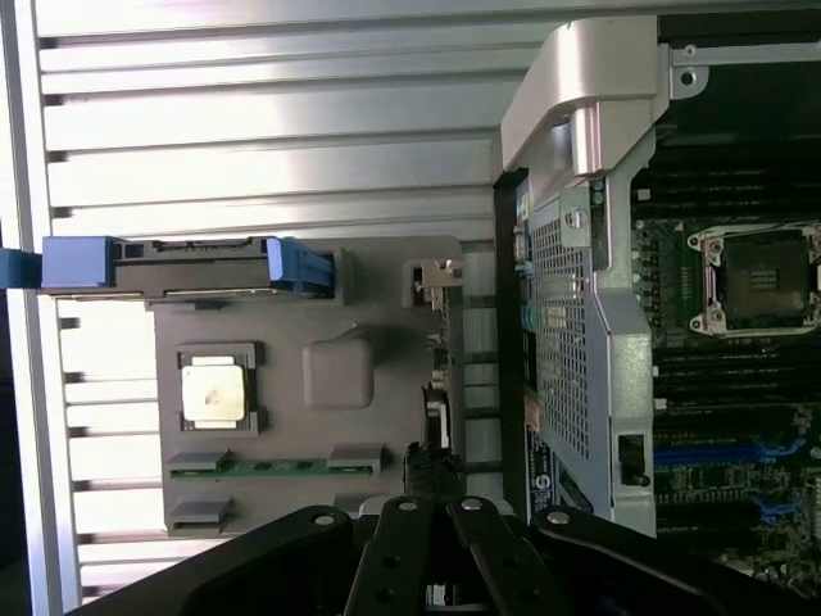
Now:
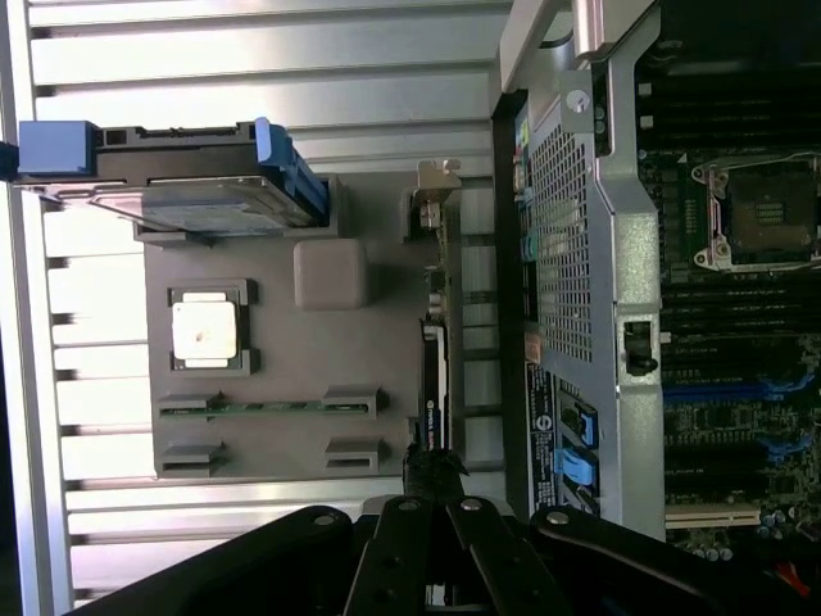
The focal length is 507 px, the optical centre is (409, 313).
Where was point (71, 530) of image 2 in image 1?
[83, 582]
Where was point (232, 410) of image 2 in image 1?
[241, 471]
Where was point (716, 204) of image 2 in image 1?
[711, 272]
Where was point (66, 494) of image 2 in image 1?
[78, 547]
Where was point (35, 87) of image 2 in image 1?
[47, 153]
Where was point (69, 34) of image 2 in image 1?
[81, 99]
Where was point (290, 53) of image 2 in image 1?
[298, 119]
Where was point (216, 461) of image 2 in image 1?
[225, 518]
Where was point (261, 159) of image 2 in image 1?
[272, 278]
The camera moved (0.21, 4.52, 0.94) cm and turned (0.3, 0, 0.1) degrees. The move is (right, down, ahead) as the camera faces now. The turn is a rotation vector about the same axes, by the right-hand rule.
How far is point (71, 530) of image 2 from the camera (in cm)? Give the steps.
Match in image 1: (83, 582)
Lens distortion: small
Without the rotation = (83, 582) rotated by (-0.3, 0, -0.1) degrees = (83, 586)
Shift in y = 586 - 530 = 56 px
Pixels from centre = 586 - 313 = 273 px
Depth = (focal length * move down - pixels from centre * move ahead) / shift = (507 * 4.52 - 273 * 0.94) / 56 = (2291.64 - 256.62) / 56 = 2035.02 / 56 = 36.3 cm
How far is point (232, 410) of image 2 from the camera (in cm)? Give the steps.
Match in image 1: (241, 471)
Lens distortion: small
Without the rotation = (241, 471) rotated by (-0.3, 0, -0.1) degrees = (241, 474)
Shift in y = 474 - 410 = 64 px
Pixels from centre = 474 - 313 = 161 px
Depth = (focal length * move down - pixels from centre * move ahead) / shift = (507 * 4.52 - 161 * 0.94) / 64 = (2291.64 - 151.34) / 64 = 2140.3 / 64 = 33.4 cm
